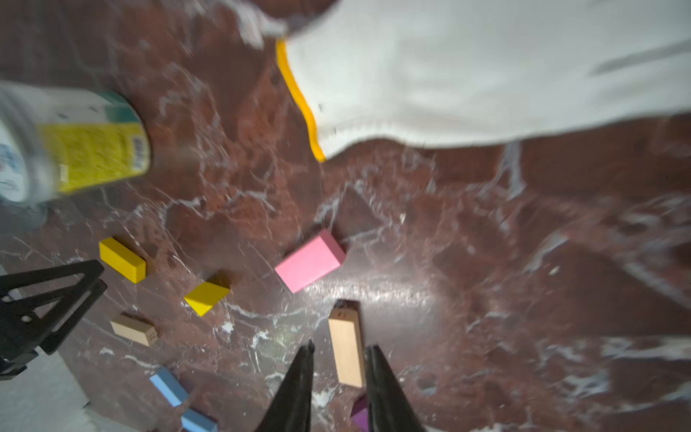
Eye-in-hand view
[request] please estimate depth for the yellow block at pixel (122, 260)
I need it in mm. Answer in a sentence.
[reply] The yellow block at pixel (122, 260) has a depth from the camera of 302 mm.
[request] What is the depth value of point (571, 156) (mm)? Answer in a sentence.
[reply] The estimated depth of point (571, 156) from the camera is 138 mm.
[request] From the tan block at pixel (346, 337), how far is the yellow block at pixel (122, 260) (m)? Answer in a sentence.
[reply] The yellow block at pixel (122, 260) lies at a distance from the tan block at pixel (346, 337) of about 0.29 m.
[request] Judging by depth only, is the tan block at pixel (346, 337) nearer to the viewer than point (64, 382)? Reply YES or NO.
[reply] YES.
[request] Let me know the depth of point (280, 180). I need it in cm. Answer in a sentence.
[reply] The distance from the camera to point (280, 180) is 21 cm.
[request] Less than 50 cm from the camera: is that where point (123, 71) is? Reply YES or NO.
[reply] YES.
